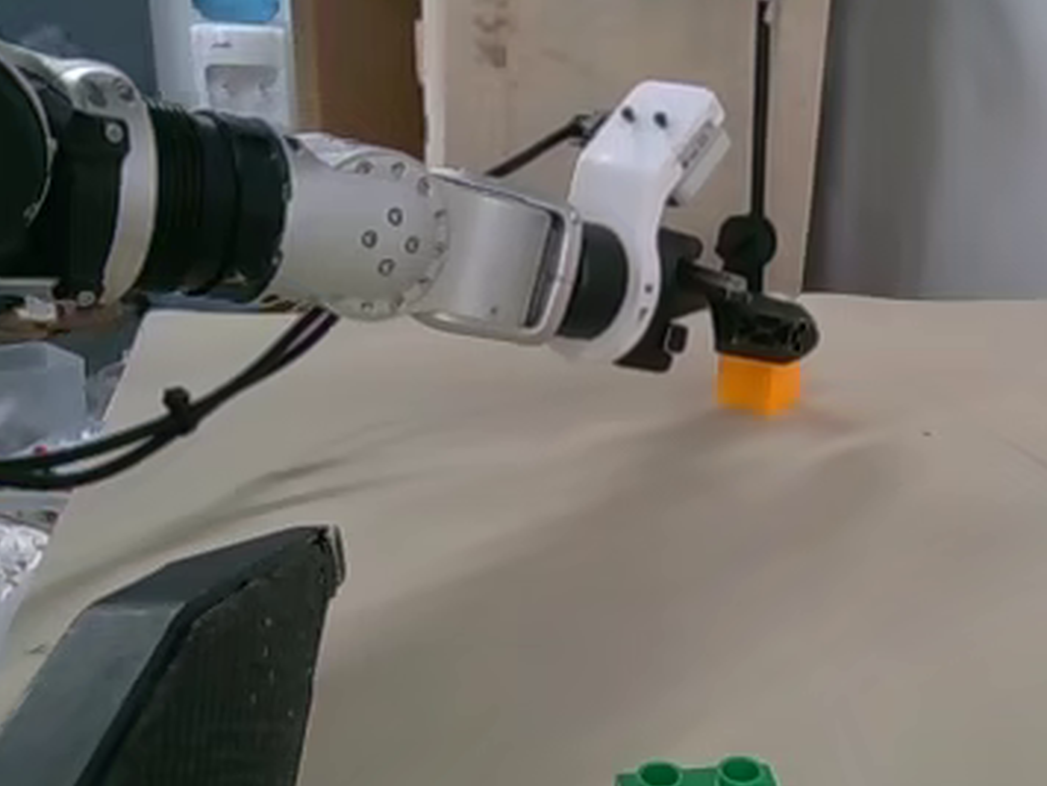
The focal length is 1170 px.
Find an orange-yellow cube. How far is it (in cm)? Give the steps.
Position in the image: (754, 387)
Endpoints: (720, 383), (798, 393)
Apparent size = sqrt((798 - 720)^2 + (393 - 383)^2) = 79 px
Real size ≈ 4.1 cm
Depth = focal length * real size / apparent size = 1170 * 4.1 / 79 = 60.7 cm
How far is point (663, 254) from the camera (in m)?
0.483
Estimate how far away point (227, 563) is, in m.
0.087
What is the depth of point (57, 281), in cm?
30.9
